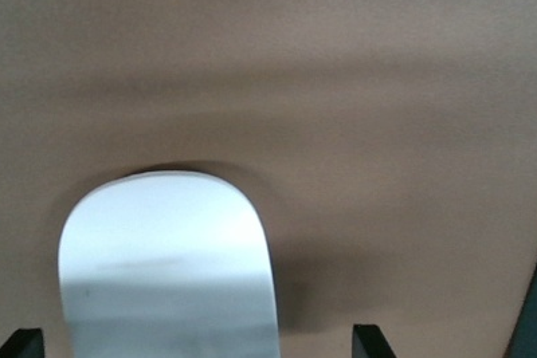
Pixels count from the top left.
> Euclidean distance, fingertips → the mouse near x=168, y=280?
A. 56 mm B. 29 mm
B. 29 mm
